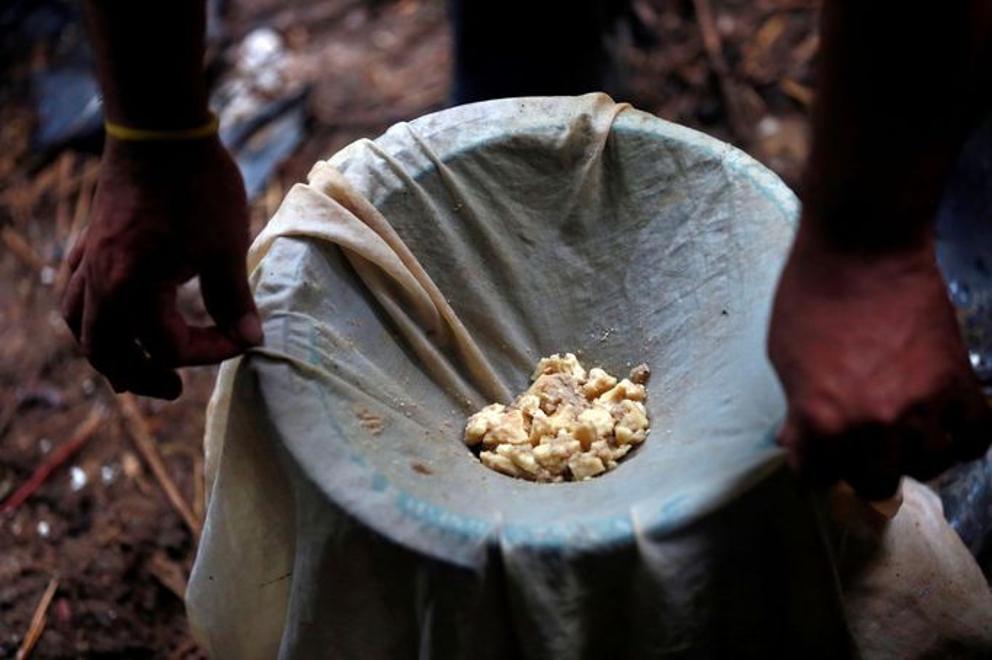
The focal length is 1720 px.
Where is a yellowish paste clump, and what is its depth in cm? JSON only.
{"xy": [563, 423], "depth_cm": 97.3}
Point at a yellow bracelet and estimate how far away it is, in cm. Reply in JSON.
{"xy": [162, 133], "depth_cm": 86.2}
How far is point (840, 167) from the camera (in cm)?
77.2
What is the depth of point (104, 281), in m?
0.86
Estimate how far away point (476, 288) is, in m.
1.02
